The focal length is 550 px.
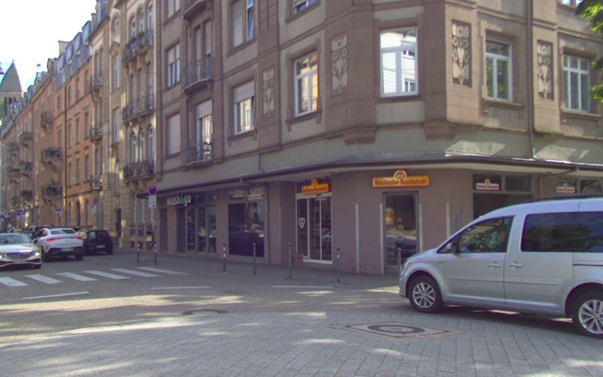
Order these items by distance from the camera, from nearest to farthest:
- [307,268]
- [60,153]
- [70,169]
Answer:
[307,268] → [70,169] → [60,153]

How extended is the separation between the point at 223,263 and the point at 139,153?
14.0 meters

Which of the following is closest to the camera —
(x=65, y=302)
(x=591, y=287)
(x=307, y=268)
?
(x=591, y=287)

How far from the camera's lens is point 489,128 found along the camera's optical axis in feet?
58.4

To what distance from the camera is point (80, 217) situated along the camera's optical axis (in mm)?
42888

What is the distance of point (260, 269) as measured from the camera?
1822 centimetres

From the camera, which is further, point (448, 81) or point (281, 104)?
point (281, 104)

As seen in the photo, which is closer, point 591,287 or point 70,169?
point 591,287

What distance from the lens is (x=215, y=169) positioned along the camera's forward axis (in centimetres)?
2418

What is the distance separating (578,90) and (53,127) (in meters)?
44.8

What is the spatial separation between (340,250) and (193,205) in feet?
34.2

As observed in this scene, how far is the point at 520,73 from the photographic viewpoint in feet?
62.1

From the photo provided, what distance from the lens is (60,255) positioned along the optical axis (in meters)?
24.4

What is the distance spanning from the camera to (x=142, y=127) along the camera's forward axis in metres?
31.6

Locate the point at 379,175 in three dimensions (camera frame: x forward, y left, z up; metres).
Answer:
(16.69, -2.19, 0.36)

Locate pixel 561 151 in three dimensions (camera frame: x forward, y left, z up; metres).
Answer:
(19.90, -8.36, 1.14)

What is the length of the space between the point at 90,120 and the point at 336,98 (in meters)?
28.9

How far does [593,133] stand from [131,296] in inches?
673

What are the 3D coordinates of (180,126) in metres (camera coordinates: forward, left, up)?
(27.11, 6.00, 2.98)

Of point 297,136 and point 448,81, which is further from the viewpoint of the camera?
point 297,136

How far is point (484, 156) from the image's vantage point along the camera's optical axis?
15537 mm

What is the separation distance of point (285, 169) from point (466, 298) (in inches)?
365

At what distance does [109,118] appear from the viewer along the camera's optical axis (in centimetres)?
3672
